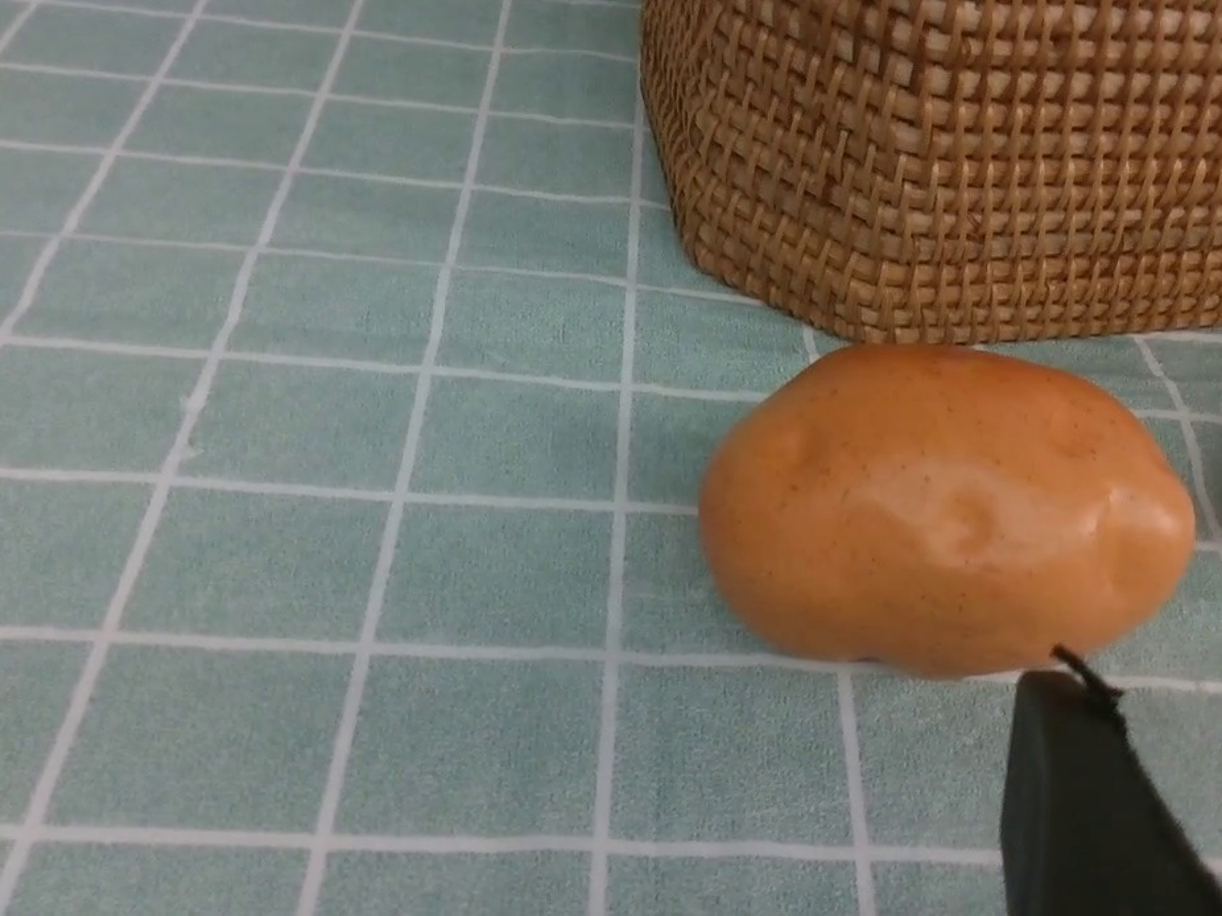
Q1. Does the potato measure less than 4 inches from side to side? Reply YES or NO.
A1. YES

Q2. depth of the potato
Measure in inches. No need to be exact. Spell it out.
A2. eight inches

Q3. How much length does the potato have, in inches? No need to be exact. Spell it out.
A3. four inches

